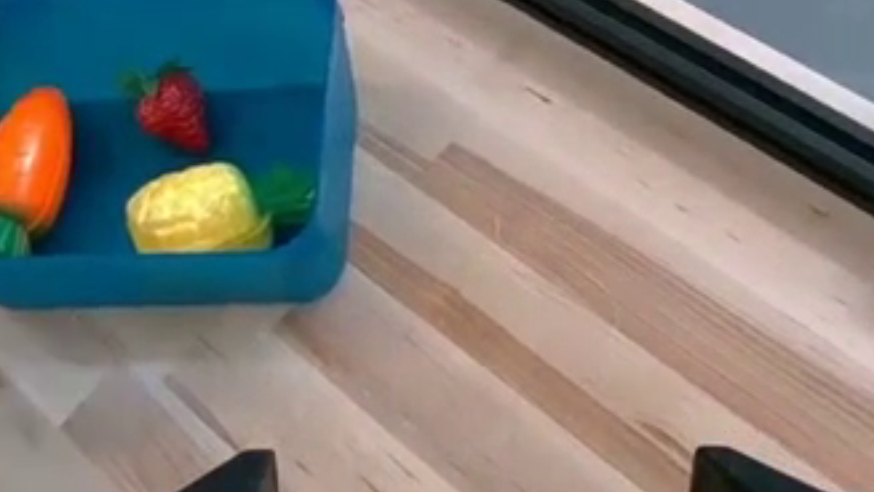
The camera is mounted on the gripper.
The physical width of the small strawberry at (172, 97) comes out to 3 cm.
The real width of the yellow pepper at (196, 204) is roughly 3 cm.
A ruler laid along the yellow pepper at (196, 204) would read about 5 cm.
